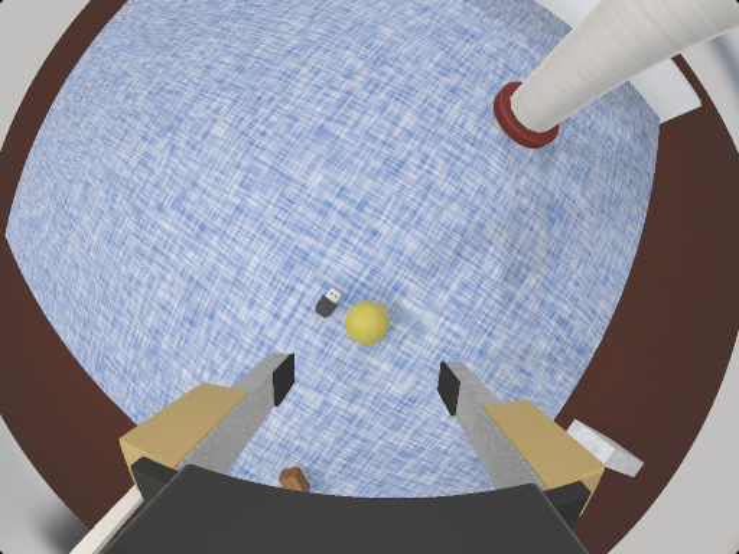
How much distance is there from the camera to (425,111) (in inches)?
11.13

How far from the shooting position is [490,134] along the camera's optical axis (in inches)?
11.25

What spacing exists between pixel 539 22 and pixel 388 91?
0.333 meters

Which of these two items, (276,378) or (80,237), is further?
(80,237)

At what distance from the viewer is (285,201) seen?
0.930 ft

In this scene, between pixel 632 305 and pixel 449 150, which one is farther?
pixel 632 305

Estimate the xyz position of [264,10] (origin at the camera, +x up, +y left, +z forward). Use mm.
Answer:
(388, 152, 267)

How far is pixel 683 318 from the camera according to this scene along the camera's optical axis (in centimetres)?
125.4

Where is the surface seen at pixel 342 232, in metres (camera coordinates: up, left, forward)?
(0.045, 0.027, 0.287)

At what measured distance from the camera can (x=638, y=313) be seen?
4.027ft

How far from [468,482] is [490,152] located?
42.7cm

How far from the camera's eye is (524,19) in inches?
10.91

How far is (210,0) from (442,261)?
56.2cm

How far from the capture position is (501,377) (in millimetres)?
300

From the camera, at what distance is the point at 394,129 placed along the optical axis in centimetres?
28.3

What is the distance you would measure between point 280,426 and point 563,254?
0.399 metres

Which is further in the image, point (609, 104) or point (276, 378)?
point (609, 104)

